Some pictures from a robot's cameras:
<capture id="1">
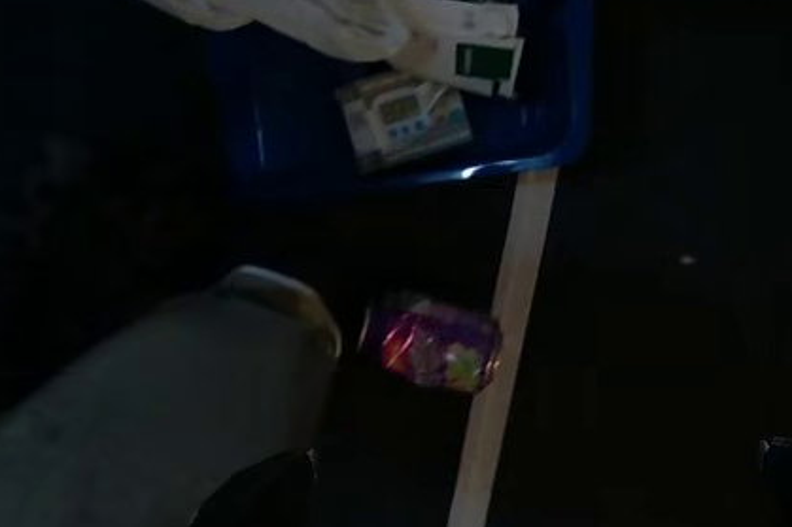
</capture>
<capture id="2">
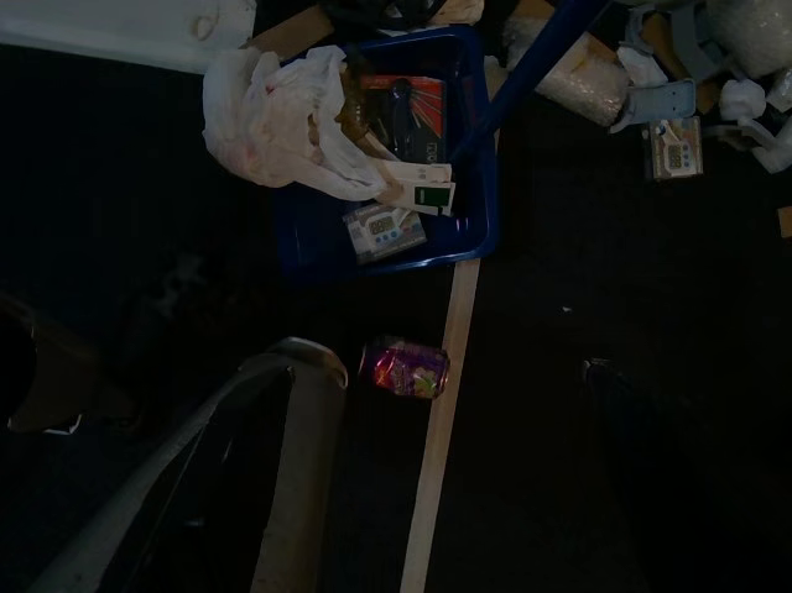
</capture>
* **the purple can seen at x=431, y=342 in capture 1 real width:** 0.06 m
